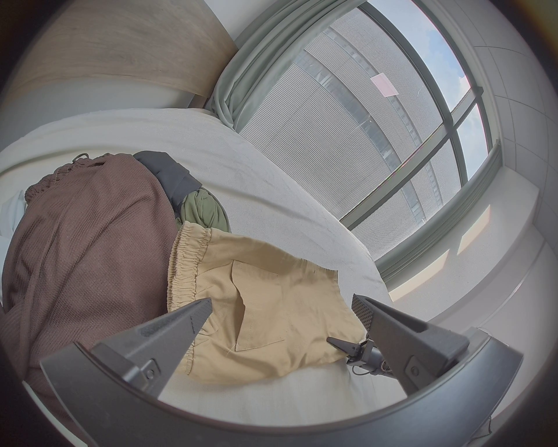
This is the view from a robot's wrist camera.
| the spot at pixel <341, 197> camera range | 1.373m |
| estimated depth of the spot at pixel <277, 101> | 0.924m |
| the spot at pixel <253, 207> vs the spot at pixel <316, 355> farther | the spot at pixel <253, 207> |
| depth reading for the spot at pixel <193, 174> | 0.337m |
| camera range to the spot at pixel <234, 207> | 0.383m |
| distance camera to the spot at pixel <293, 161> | 1.183m |
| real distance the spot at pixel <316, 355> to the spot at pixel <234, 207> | 0.376m |
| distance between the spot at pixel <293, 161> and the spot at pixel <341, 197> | 0.581m |
